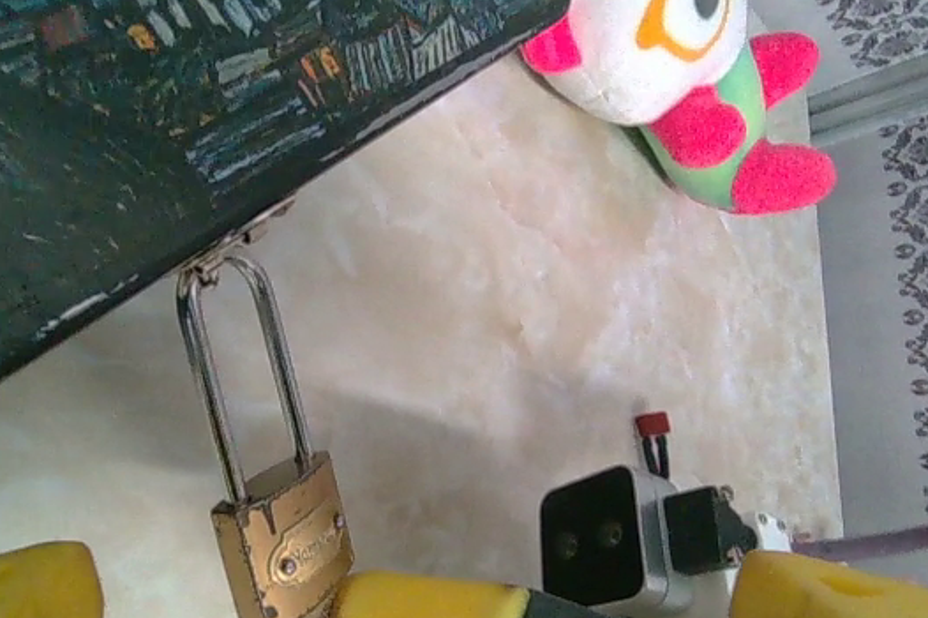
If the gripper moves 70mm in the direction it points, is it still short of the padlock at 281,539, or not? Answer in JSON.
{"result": false}
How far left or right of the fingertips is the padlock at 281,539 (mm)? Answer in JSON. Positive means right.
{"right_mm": -26}
